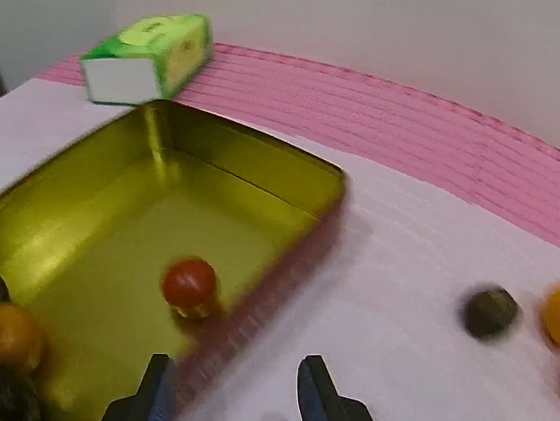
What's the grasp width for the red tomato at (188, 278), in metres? About 0.030 metres, judging by the image.
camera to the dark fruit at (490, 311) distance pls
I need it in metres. 0.185 metres or so.
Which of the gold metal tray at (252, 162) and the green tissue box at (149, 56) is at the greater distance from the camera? It would be the green tissue box.
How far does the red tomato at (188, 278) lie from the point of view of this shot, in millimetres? 202 millimetres.
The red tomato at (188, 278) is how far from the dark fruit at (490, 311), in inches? 6.5 inches or so.
